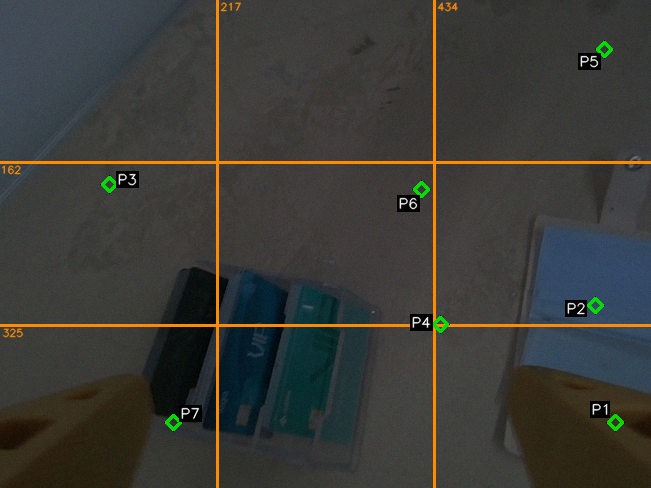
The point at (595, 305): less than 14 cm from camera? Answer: no
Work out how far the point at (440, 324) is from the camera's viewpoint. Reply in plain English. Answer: Roughly 27.1 cm from the viewpoint.
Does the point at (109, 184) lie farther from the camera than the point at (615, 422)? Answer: yes
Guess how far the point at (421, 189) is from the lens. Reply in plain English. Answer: Its depth is about 32.0 cm.
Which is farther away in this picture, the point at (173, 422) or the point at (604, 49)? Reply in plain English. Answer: The point at (604, 49), by depth.
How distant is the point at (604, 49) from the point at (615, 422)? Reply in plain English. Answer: Close to 39.2 cm.
